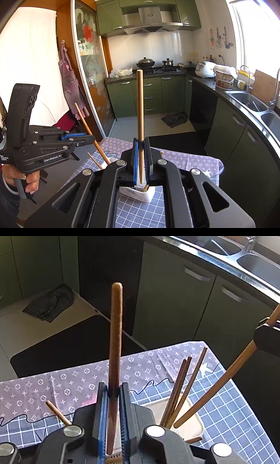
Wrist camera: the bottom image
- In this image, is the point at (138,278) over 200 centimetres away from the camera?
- nope
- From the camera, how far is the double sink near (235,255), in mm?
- 878 millimetres
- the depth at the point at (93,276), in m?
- 1.423 metres
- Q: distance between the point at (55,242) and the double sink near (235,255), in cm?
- 133.4 centimetres
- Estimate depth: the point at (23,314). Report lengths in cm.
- 157.3 centimetres
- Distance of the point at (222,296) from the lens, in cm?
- 80.5 centimetres
